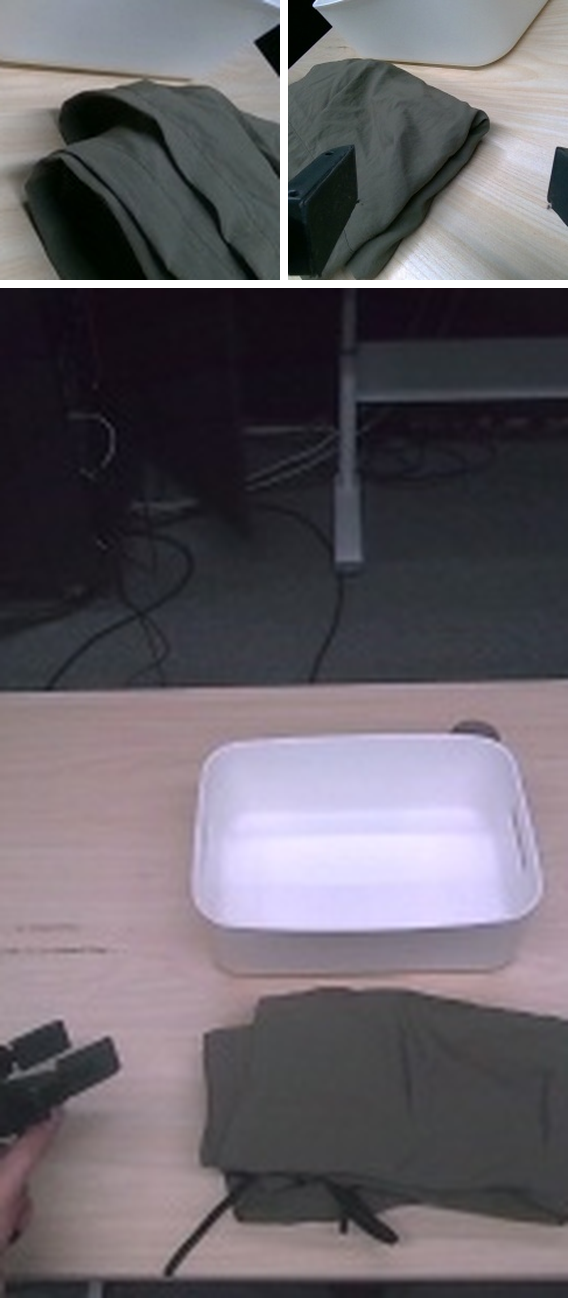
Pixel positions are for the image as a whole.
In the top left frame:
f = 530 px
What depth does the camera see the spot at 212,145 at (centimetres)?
23.8 centimetres

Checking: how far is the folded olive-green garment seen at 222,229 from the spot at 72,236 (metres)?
0.059 metres

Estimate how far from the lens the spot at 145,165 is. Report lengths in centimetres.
20.5 centimetres

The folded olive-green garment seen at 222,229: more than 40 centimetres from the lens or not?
no

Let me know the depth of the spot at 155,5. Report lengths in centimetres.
25.9 centimetres

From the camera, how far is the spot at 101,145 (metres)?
0.208 metres

